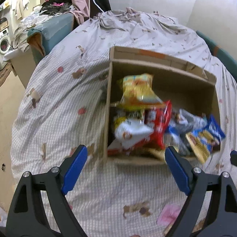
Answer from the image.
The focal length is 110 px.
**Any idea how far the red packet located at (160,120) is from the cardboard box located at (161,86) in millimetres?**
About 119 mm apart.

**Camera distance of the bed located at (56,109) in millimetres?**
Around 277 mm.

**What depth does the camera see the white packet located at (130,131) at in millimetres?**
It's roughly 173 mm from the lens.

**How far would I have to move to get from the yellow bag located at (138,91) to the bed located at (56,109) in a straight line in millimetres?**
It comes to 229 mm.

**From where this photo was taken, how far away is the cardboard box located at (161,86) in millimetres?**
That's 275 mm.

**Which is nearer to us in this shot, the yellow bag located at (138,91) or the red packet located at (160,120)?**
The yellow bag is nearer the lens.

